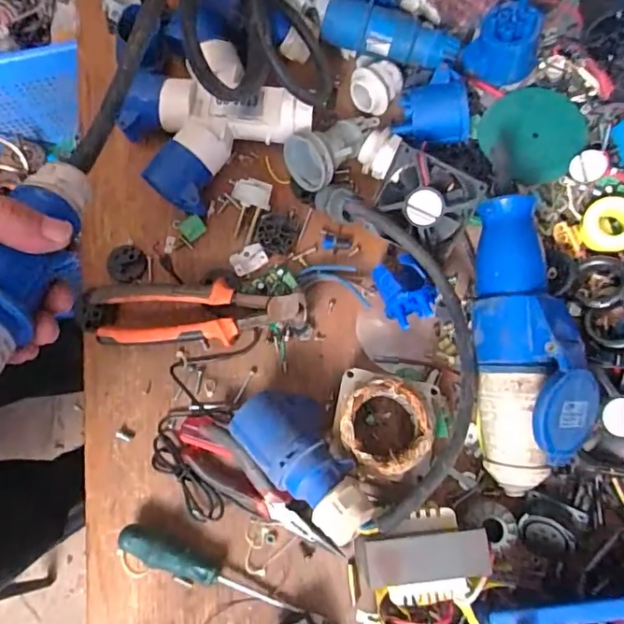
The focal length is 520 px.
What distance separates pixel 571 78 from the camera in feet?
1.608

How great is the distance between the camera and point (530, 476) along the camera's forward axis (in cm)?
39.3

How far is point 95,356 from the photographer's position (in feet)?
1.606

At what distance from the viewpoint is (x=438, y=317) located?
0.474 meters

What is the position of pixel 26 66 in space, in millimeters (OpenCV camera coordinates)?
(-550, -473, 1003)

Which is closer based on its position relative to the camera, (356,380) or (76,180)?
(76,180)

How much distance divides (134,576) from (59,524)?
0.300 m

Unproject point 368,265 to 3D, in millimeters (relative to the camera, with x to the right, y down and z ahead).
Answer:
(53, -43, 487)

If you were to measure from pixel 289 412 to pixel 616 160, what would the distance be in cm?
36.1

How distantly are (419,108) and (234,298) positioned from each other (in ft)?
0.783

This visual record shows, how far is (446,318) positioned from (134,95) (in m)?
0.354

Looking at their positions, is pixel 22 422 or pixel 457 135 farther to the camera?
pixel 22 422

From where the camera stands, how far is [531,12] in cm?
44.9

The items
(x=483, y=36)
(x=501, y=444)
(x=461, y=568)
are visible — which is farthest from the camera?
(x=483, y=36)

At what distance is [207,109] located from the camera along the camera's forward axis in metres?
0.480

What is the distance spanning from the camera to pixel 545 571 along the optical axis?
42.1 centimetres

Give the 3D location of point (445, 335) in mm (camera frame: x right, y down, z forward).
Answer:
(119, 21, 466)

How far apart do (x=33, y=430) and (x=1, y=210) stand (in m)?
1.125

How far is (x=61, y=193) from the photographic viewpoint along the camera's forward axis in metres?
0.264

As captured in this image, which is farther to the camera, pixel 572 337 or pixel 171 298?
pixel 171 298

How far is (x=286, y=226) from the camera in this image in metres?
0.487

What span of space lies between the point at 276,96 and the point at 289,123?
0.031 metres

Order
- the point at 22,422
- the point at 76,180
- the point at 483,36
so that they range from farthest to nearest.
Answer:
the point at 22,422, the point at 483,36, the point at 76,180
